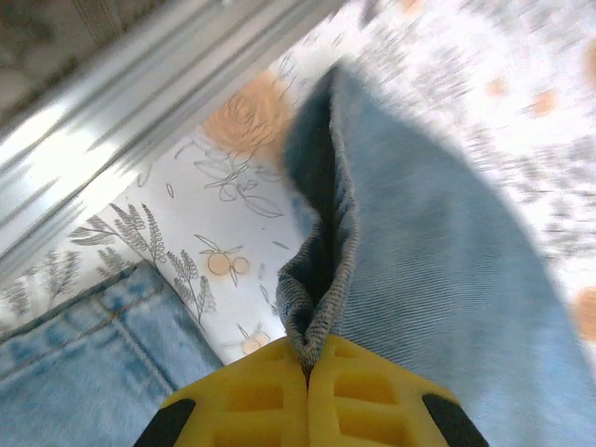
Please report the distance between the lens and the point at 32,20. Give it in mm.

Estimated at 152mm.

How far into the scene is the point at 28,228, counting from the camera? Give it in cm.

Estimated at 15.9cm.

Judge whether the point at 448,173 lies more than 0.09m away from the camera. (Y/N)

Y

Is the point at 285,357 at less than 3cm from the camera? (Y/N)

N

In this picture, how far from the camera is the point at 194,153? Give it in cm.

Its depth is about 17.8cm.

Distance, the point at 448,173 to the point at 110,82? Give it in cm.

Approximately 19.4cm.

